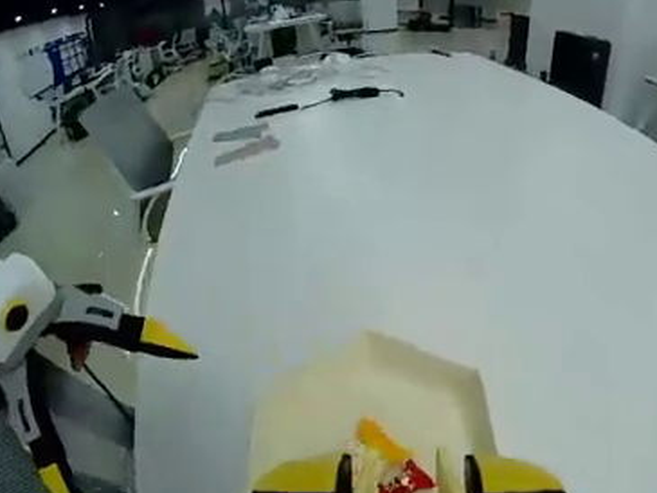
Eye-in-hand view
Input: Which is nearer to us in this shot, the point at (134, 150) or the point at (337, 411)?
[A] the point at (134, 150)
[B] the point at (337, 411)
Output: [B] the point at (337, 411)
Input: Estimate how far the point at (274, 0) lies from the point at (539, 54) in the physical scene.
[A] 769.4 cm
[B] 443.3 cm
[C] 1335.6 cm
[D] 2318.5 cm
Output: [B] 443.3 cm
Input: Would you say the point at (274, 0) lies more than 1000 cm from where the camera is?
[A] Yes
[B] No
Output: [B] No
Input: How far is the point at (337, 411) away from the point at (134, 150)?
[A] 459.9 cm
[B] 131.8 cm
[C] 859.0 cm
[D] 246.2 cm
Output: [B] 131.8 cm
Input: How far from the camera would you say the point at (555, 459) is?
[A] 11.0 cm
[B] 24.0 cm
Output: [B] 24.0 cm
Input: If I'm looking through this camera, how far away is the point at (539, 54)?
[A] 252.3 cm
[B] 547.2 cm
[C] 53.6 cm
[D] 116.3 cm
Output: [A] 252.3 cm
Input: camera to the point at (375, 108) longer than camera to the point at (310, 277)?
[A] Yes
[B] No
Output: [A] Yes
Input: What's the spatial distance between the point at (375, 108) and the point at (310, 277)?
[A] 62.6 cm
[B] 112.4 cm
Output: [A] 62.6 cm
